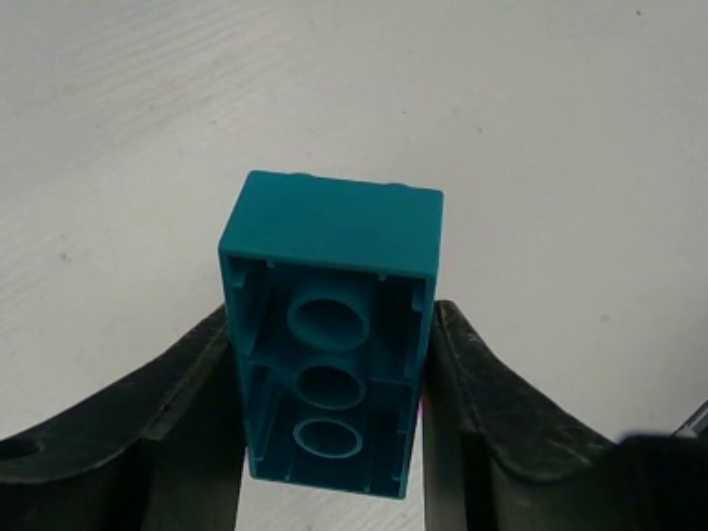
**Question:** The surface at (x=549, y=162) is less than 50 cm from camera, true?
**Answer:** yep

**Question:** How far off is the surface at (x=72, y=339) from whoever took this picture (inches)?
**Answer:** 10.4 in, roughly.

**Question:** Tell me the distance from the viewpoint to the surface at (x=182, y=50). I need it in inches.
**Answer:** Around 10.8 in.

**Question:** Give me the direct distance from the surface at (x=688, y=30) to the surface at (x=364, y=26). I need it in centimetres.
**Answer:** I'd say 21.3 cm.

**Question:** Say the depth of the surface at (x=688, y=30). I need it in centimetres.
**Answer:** That's 40.3 cm.

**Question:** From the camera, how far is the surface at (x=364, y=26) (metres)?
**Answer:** About 0.308 m.

